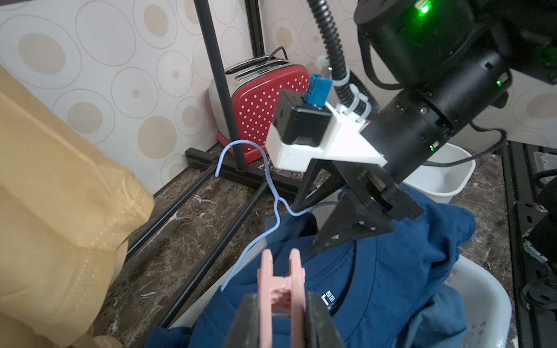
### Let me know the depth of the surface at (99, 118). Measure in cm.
48.8 cm

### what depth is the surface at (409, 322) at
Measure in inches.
9.7 in

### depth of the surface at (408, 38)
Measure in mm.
143 mm

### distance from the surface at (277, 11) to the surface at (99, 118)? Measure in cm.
56.5 cm

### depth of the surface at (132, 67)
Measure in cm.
51.3 cm

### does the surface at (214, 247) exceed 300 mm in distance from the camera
yep

